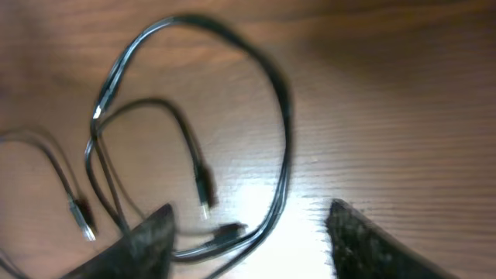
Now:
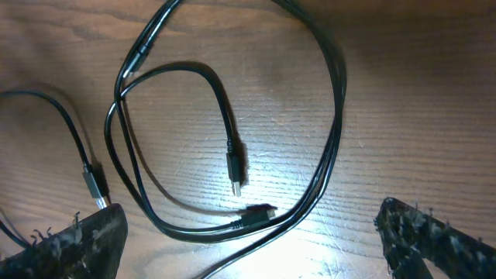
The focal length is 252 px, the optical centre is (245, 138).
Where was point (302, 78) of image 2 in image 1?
[253, 104]
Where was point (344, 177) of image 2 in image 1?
[303, 192]
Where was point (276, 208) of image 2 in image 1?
[246, 226]
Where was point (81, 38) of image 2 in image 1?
[57, 85]
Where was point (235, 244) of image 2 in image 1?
[213, 263]
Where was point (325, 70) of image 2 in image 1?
[273, 94]
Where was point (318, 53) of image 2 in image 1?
[265, 80]
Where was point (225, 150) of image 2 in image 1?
[194, 176]
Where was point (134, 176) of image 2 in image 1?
[115, 207]
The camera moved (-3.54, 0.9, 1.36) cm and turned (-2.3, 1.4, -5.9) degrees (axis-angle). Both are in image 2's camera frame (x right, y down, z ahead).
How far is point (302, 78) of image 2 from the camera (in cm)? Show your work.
Same point in image 1: (253, 104)
Lens distortion: small
Corrected for the turn = (253, 104) rotated by (2.3, -1.4, 5.9) degrees = (251, 94)
Parallax in x = 251 - 302 = -51 px
Pixels from centre = 251 - 245 = 6 px
Depth = (focal length * move right - pixels from centre * move ahead) / parallax = (252 * (-3.54) - 6 * 1.36) / (-51) = (-892.08 - 8.16) / (-51) = -900.24 / (-51) = 17.7 cm
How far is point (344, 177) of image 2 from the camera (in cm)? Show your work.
Same point in image 1: (303, 192)
Lens distortion: small
Corrected for the turn = (303, 192) rotated by (2.3, -1.4, 5.9) degrees = (291, 187)
Parallax in x = 291 - 344 = -53 px
Pixels from centre = 291 - 245 = 46 px
Depth = (focal length * move right - pixels from centre * move ahead) / parallax = (252 * (-3.54) - 46 * 1.36) / (-53) = (-892.08 - 62.56) / (-53) = -954.64 / (-53) = 18.0 cm
